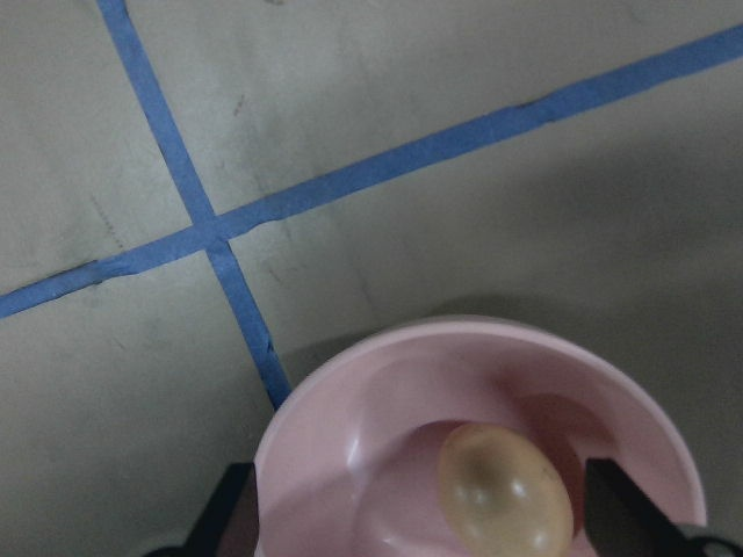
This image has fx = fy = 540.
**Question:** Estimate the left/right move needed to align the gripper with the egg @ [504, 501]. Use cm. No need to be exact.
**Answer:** Maybe 3 cm right.

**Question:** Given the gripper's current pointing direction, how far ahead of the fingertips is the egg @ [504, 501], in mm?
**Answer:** 18 mm along the approach axis.

